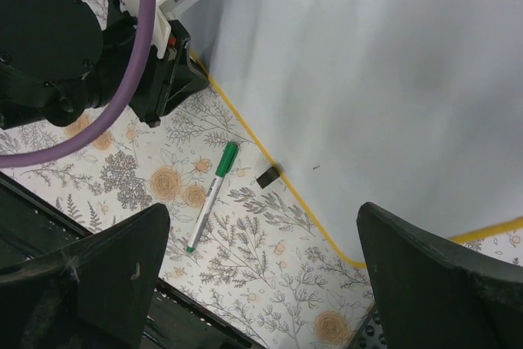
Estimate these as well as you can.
Which way is the marker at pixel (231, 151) from the gripper, left or right?

left

How far is the marker in front of your fingers, counting only the direction they point? (Unit: millimetres) No need to be exact. Number only.

183

Test item: indicate whether the yellow strip at pixel (520, 222) is located left or right of the gripper.

right

